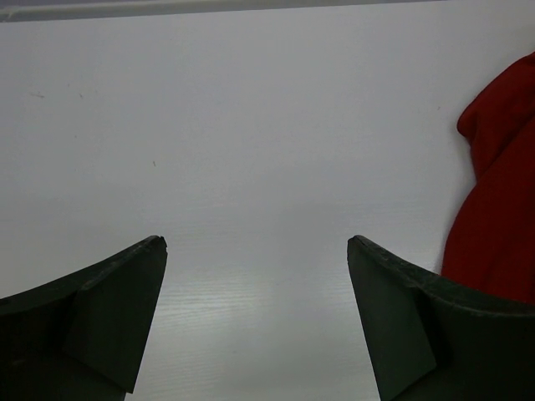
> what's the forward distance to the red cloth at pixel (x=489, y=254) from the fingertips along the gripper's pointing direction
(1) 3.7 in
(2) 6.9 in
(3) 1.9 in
1
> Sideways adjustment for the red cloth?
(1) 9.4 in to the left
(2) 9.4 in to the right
2
